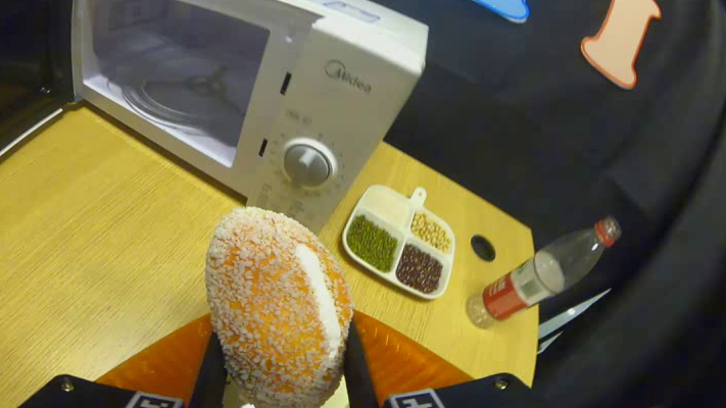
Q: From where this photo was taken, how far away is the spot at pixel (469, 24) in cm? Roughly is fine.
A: approximately 48 centimetres
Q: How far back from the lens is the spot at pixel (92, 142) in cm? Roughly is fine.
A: approximately 29 centimetres
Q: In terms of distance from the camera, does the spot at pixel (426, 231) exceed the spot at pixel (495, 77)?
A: nope
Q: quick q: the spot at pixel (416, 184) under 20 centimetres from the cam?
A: nope
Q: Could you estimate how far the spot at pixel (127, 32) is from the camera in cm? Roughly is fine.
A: approximately 33 centimetres
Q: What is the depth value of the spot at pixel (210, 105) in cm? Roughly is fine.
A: approximately 36 centimetres
